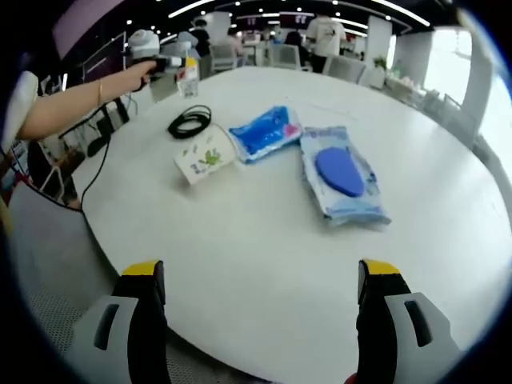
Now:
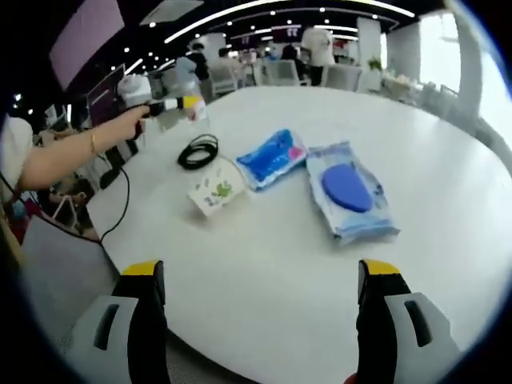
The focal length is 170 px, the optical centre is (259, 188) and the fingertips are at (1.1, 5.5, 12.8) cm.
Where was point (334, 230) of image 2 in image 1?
[325, 210]
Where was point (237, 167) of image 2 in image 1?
[229, 137]
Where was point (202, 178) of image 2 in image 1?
[190, 144]
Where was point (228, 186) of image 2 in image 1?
[217, 154]
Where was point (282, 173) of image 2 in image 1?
[274, 148]
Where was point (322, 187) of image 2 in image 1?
[315, 167]
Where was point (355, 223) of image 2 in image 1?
[346, 207]
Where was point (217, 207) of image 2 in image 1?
[203, 175]
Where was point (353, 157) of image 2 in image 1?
[348, 142]
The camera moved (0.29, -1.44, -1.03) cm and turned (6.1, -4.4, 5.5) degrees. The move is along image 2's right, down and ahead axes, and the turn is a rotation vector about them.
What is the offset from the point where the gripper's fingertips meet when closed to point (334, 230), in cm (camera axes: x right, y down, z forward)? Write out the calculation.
In image 1: (325, 210)
Lens distortion: too large to triangulate
Estimated depth ≈ 18.7 cm
Right of the camera ≈ 9.1 cm
Down from the camera ≈ 5.0 cm
Offset = (right, down, depth) - fingertips = (9.1, 5.0, 18.7) - (1.1, 5.5, 12.8) = (8.0, -0.5, 5.9) cm
Between the fingers? no
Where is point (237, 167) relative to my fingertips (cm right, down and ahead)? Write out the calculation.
In image 1: (229, 137)
Lens distortion: small
Corrected for the turn = (229, 137) rotated by (-6.1, 4.4, -5.5) degrees = (239, 159)
Disparity in y = 159 - 167 = -8 px, too small to triangulate
Estimated depth ≈ 24.3 cm
Right of the camera = (x - centre x) * depth / focal length = (237 - 259) * 24.3 / 170 = -3.1 cm
Down from the camera = (y - centre y) * depth / focal length = (167 - 188) * 24.3 / 170 = -3.0 cm
Offset = (right, down, depth) - fingertips = (-3.1, -3.0, 24.3) - (1.1, 5.5, 12.8) = (-4.2, -8.5, 11.5) cm
Between the fingers? no
